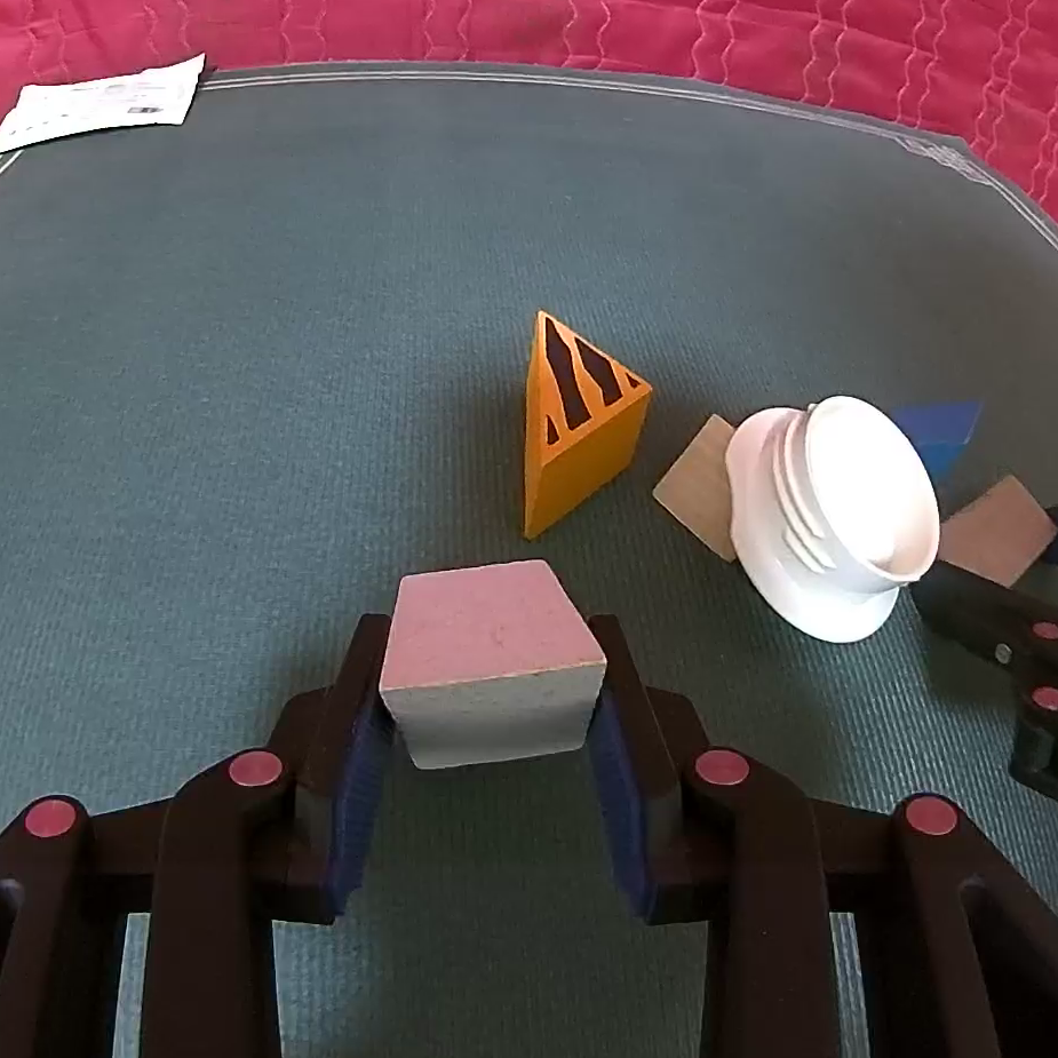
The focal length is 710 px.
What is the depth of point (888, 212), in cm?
34.7
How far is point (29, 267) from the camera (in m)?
0.243
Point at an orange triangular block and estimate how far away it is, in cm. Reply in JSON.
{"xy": [578, 420], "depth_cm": 16.1}
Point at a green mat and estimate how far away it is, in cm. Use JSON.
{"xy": [149, 391], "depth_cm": 19.9}
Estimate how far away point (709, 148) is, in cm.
37.0
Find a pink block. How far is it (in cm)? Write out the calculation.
Position in the image: (488, 671)
Opposite edges: (379, 678), (602, 650)
Size in pixels = sqrt((602 - 379)^2 + (678 - 650)^2) = 225 px
Actual size ≈ 3.2 cm
Depth = focal length * actual size / size in pixels = 710 * 3.2 / 225 = 10.1 cm
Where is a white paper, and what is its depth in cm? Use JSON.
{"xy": [97, 105], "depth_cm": 35.6}
